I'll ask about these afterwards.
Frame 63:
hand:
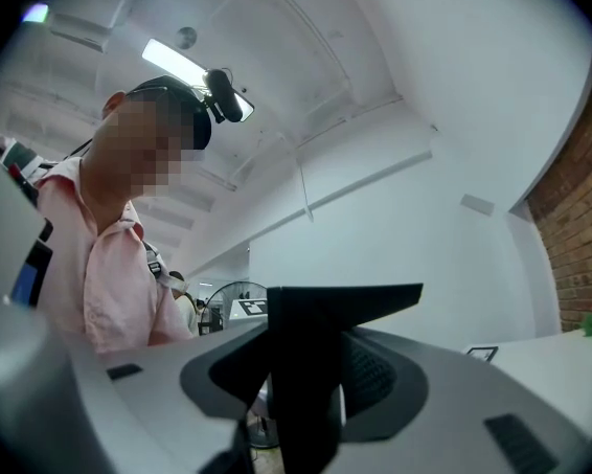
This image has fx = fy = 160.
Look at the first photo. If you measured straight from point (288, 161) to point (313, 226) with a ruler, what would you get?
3.6 feet

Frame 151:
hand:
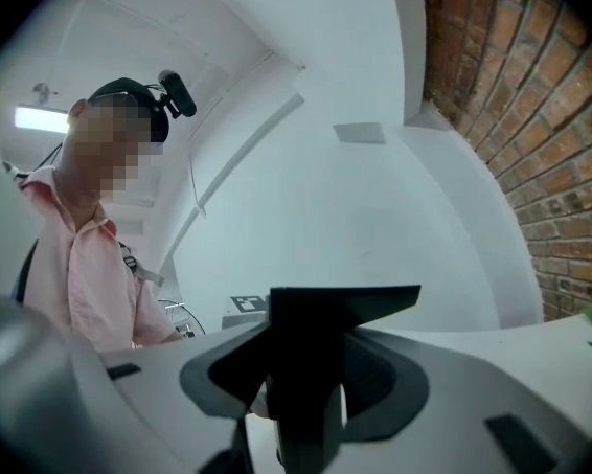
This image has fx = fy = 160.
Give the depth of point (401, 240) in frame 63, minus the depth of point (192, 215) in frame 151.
-1.4 feet

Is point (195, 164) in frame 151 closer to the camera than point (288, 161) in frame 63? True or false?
true

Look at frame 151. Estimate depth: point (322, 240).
2.6 feet

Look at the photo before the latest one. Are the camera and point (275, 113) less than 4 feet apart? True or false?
false

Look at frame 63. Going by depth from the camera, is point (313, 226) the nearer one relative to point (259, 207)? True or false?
true

